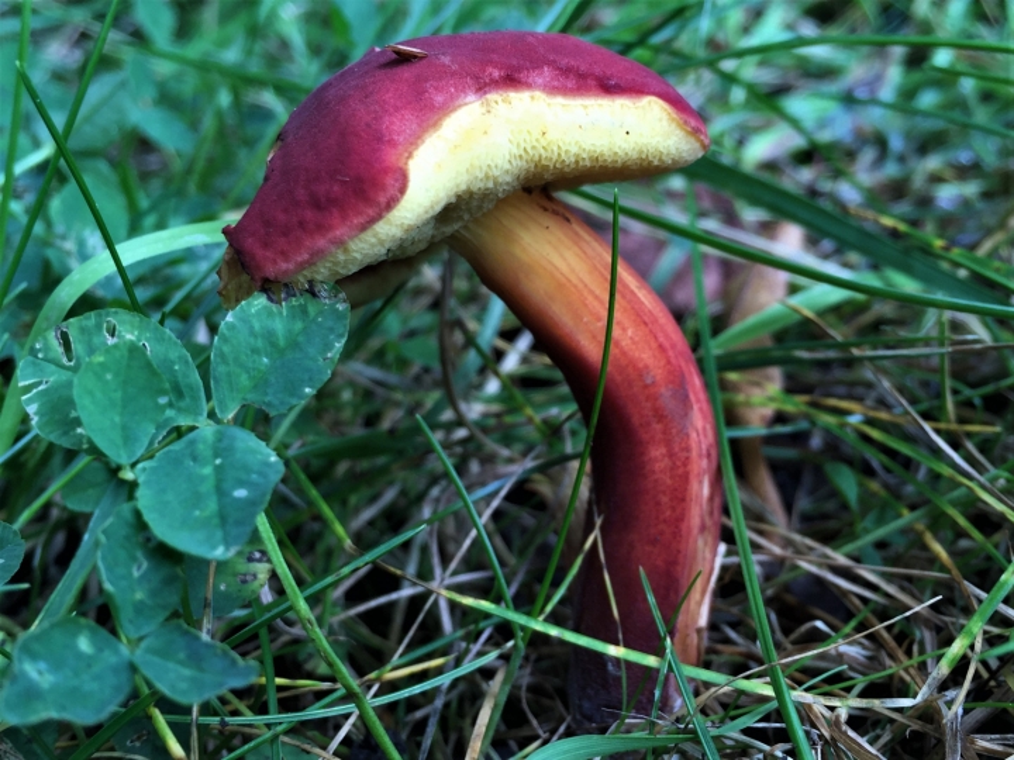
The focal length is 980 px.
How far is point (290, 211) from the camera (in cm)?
10.1
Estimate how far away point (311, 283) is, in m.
0.105
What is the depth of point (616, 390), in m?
0.123
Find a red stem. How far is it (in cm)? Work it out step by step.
Pixel: (628, 437)
Edge pixels: (548, 196), (671, 707)
Size in pixels = √((671 - 548)² + (707 - 196)²) = 526 px
True size ≈ 6.7 cm
Depth = focal length · true size / size in pixels = 980 · 6.7 / 526 = 12.5 cm
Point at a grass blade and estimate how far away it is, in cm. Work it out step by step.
Pixel: (80, 185)
Edge pixels: (19, 66), (142, 311)
Size in pixels = √((142 - 19)² + (311 - 66)²) = 274 px
True size ≈ 3.3 cm
Depth = focal length · true size / size in pixels = 980 · 3.3 / 274 = 11.8 cm
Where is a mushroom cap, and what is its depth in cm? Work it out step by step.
Pixel: (447, 145)
Edge pixels: (227, 230), (666, 82)
Size in pixels = √((666 - 227)² + (230 - 82)²) = 463 px
True size ≈ 4.8 cm
Depth = focal length · true size / size in pixels = 980 · 4.8 / 463 = 10.2 cm
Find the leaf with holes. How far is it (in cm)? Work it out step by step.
Pixel: (75, 355)
Edge pixels: (19, 380), (193, 365)
Size in pixels = √((193 - 19)² + (380 - 365)²) = 175 px
True size ≈ 1.9 cm
Depth = focal length · true size / size in pixels = 980 · 1.9 / 175 = 10.6 cm
